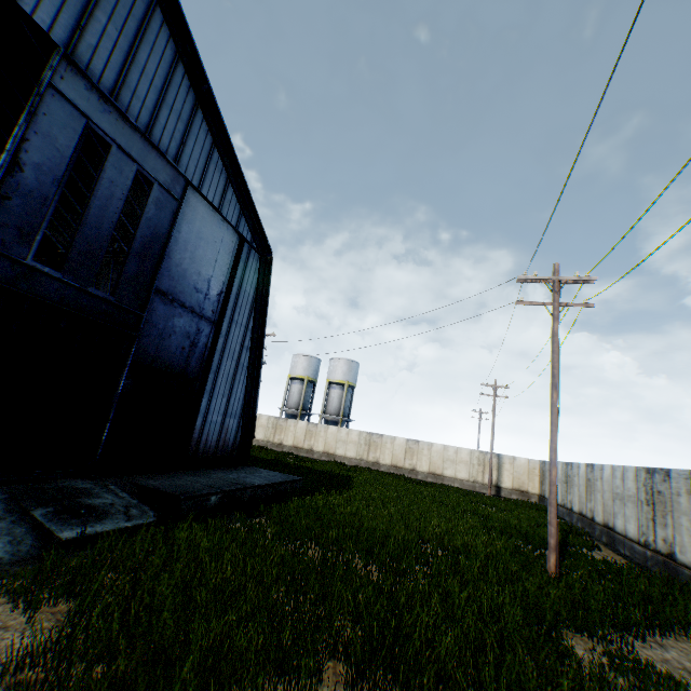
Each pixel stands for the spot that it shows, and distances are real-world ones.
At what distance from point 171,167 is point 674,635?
19052 millimetres

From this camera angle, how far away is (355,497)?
15.8m

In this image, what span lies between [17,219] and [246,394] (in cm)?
1124

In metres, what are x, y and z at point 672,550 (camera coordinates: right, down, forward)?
(10.91, 6.83, 11.54)

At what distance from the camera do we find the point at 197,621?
4.56 m

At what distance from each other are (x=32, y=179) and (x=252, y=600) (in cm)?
1057

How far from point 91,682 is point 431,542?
30.7 feet

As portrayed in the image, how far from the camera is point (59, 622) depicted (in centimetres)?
463

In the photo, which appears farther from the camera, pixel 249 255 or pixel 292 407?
pixel 292 407

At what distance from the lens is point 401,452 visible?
34.5 m

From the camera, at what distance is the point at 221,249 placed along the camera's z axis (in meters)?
15.2

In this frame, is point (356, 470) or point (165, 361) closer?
point (165, 361)

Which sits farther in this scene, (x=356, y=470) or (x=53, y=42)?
(x=356, y=470)

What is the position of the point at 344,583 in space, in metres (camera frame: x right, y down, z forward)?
(-0.01, 4.54, 6.59)

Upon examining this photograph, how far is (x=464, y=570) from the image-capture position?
8.39m

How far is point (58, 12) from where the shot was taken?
8.80 m

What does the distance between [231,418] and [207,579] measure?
1137 cm

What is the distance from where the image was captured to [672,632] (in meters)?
7.57

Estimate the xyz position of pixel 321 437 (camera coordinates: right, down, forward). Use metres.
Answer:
(-2.63, 9.98, 37.34)

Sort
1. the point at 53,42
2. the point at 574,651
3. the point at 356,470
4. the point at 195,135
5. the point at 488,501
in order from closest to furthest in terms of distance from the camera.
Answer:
the point at 574,651
the point at 53,42
the point at 195,135
the point at 488,501
the point at 356,470

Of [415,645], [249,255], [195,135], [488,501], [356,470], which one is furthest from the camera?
[356,470]

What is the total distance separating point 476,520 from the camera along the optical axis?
15219mm

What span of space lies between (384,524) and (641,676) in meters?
7.40
